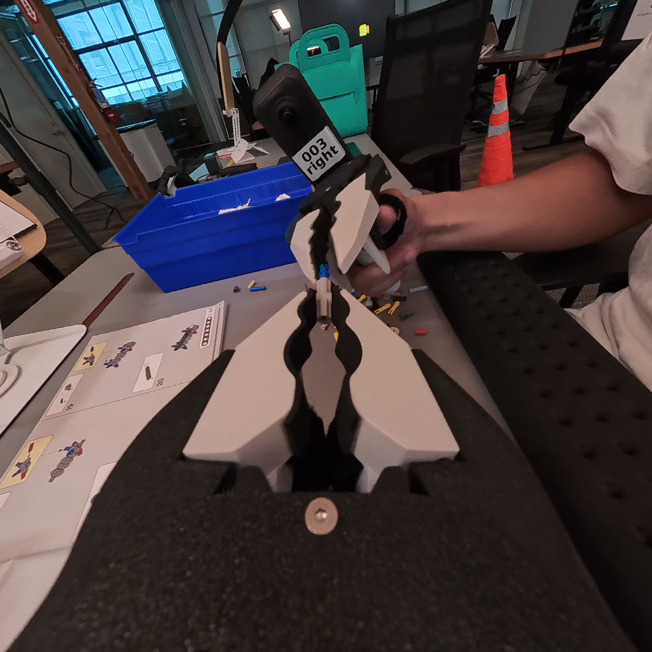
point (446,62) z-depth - 36.2 inches
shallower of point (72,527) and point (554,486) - point (554,486)
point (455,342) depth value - 10.8 inches
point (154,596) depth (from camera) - 1.6 inches
